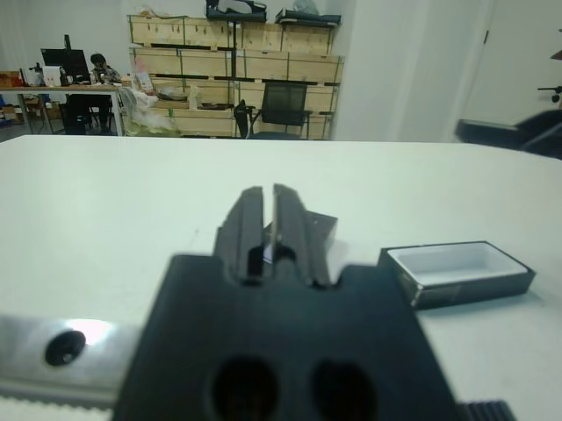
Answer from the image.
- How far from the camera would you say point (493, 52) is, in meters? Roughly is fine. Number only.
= 1.88
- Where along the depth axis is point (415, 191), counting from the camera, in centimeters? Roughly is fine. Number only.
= 40
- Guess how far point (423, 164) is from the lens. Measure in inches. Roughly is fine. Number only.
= 21
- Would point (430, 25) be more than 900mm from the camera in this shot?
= Yes.
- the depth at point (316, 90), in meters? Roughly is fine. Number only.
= 2.54
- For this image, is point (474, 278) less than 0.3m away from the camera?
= Yes.
